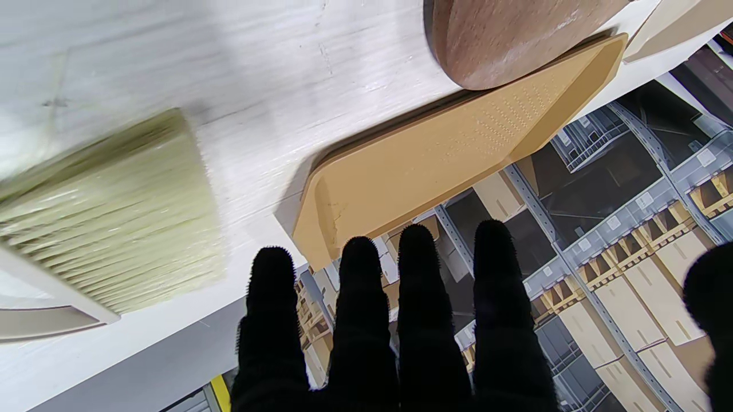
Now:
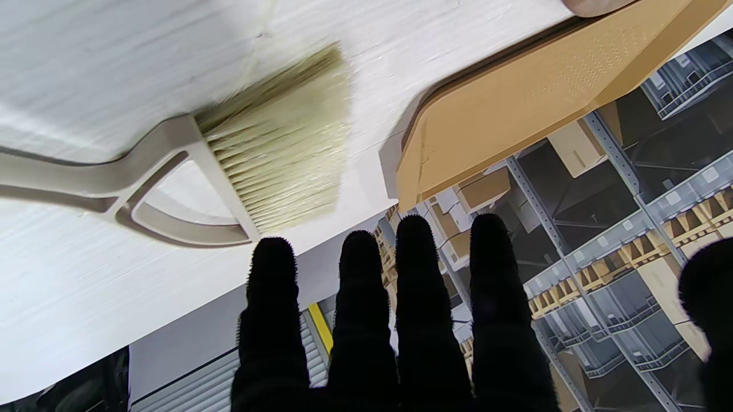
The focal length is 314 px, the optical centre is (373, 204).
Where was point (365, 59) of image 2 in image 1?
[224, 126]
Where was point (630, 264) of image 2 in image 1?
[552, 310]
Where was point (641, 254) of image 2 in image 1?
[561, 299]
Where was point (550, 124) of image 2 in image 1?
[470, 177]
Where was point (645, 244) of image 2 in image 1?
[563, 289]
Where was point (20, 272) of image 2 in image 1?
out of view
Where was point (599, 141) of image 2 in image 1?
[518, 191]
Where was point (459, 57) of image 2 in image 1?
[349, 122]
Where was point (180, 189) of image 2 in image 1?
out of view
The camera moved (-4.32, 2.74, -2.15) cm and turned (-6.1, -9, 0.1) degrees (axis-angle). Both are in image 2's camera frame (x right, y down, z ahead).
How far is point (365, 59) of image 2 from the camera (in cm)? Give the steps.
Match in image 1: (224, 126)
Lens distortion: small
Corrected for the turn = (224, 126) rotated by (6.1, 9, -0.1) degrees = (277, 95)
Shift in x = 277 - 365 = -88 px
Pixels from centre = 277 - 373 = -96 px
Depth = (focal length * move right - pixels from centre * move ahead) / shift = (314 * (-4.32) - (-96) * (-2.15)) / (-88) = (-1356.48 - 206.4) / (-88) = -1562.88 / (-88) = 17.8 cm
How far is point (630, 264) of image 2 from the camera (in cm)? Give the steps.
Match in image 1: (552, 310)
Lens distortion: small
Corrected for the turn = (552, 310) rotated by (6.1, 9, -0.1) degrees = (617, 283)
Shift in y = 283 - 264 = 19 px
Pixels from centre = 283 - 204 = 79 px
Depth = (focal length * move down - pixels from centre * move ahead) / shift = (314 * 2.74 - 79 * (-2.15)) / 19 = (860.36 - (-169.85)) / 19 = 1030.21 / 19 = 54.2 cm
